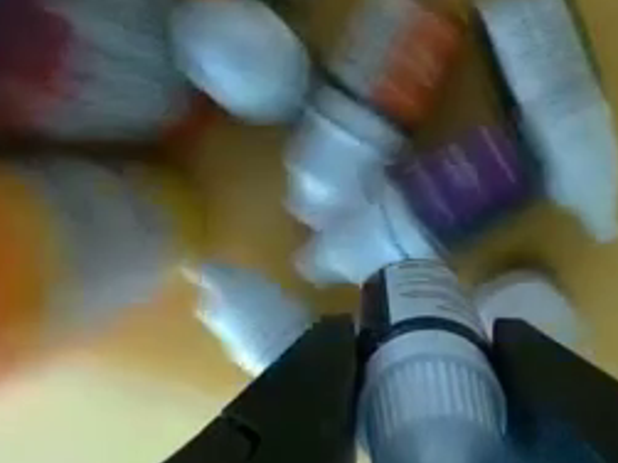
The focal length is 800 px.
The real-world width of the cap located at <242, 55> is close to 2 centimetres.
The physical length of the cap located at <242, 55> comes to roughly 3 centimetres.
